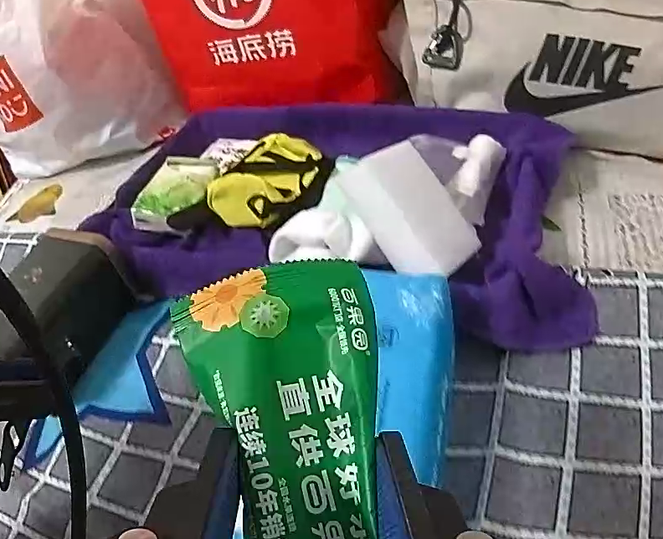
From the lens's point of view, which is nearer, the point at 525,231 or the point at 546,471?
the point at 546,471

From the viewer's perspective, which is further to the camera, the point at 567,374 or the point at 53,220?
the point at 53,220

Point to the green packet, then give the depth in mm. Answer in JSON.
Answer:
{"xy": [321, 482], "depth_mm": 107}

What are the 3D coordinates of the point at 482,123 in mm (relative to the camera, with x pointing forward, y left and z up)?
(400, -124, 121)

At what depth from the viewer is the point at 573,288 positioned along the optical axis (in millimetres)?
275

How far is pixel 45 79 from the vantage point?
0.449 m

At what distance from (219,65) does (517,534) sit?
48.0 cm

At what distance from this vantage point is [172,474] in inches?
10.28

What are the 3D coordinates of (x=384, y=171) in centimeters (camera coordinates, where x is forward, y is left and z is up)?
(28.6, -3.0, 5.5)

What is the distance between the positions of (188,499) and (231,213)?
1.015 ft

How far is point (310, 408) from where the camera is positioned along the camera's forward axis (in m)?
0.115

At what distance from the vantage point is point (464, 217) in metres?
0.326

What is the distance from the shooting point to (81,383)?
32.2cm

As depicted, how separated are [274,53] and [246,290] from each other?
39.3 centimetres

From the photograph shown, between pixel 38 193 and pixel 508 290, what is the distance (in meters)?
0.546

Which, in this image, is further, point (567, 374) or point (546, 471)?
point (567, 374)

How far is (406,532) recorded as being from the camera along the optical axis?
0.081 m

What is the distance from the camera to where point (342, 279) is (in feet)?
0.445
